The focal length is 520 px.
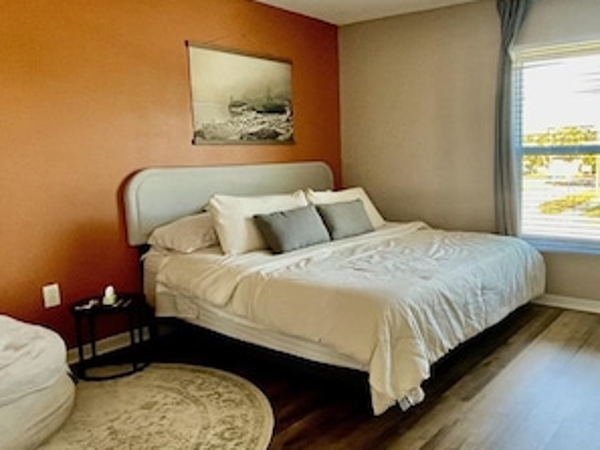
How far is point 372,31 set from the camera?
4814 millimetres

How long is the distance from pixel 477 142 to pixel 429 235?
95 centimetres

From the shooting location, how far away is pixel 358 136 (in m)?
5.06

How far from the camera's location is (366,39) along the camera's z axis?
16.0 feet

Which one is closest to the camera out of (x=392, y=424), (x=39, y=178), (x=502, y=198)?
(x=392, y=424)

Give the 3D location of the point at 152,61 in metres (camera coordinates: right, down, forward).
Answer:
(-0.95, -1.11, 3.80)

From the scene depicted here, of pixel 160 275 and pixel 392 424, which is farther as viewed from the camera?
pixel 160 275

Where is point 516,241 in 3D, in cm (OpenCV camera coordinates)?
(161, 12, 362)

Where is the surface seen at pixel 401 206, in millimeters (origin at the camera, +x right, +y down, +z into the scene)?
(988, -173, 4838)

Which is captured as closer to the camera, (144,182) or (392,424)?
(392,424)

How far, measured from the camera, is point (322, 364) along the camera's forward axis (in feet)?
8.63

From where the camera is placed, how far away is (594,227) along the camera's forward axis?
12.0 feet

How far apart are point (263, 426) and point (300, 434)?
0.63 ft

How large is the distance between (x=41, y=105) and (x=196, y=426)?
2.08 m

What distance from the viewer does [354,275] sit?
2.80 metres

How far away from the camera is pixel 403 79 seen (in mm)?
4637

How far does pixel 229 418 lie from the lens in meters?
2.60

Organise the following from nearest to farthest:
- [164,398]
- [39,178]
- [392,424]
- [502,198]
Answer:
[392,424] < [164,398] < [39,178] < [502,198]

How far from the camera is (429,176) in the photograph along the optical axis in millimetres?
4580

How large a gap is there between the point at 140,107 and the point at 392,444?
8.99 ft

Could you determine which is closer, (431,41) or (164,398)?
(164,398)

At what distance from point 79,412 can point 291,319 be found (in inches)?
43.6

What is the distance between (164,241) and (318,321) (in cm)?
152
